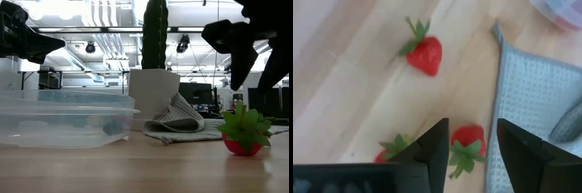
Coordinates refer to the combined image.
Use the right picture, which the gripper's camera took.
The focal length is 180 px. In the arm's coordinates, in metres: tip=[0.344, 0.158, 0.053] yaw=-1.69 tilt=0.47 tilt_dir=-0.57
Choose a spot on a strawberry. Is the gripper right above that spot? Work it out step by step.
Strawberry: pixel (467, 140)
Spot straight below the gripper: (458, 118)
Gap right in the picture ≈ 0.007 m
Gap up in the picture ≈ -0.020 m
Picture right, in the arm's axes = (cos(yaw), sin(yaw)) = (cos(-1.69), sin(-1.69)) = (-0.119, -0.993)
Picture up, in the arm's axes = (-sin(yaw), cos(yaw)) = (0.993, -0.119)
Move = gap right × picture right + gap up × picture up = 0.007 × (-0.119, -0.993) + (-0.020) × (0.993, -0.119) = (-0.021, -0.005) m
Goal = tip + move = (0.344, 0.158) + (-0.021, -0.005) = (0.323, 0.153) m
Distance to move = √((-0.021)² + (-0.005)²) = 0.022 m
Lined up (within 0.02 m)? 0.022 ≥ 0.02, so no
